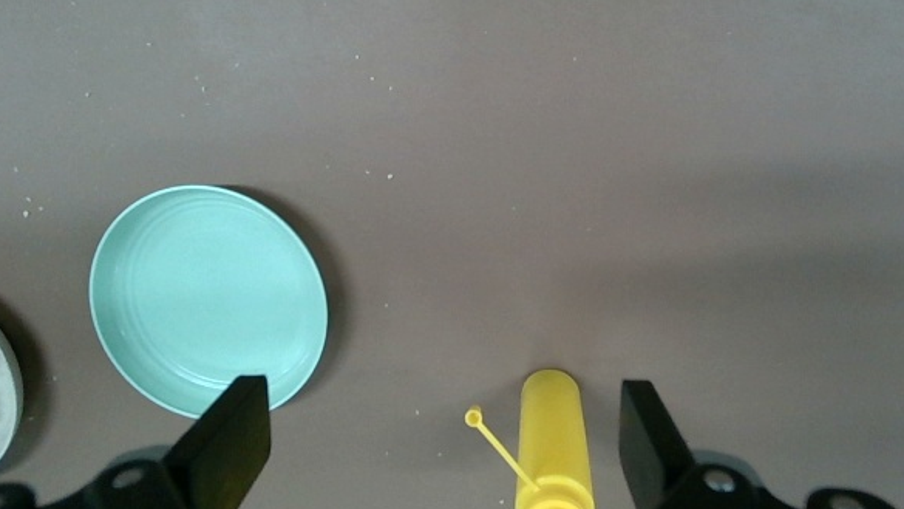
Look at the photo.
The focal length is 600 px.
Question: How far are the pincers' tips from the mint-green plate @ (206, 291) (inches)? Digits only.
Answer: 16.0

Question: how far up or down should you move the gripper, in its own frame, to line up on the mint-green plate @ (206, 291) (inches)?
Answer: down: 3.0

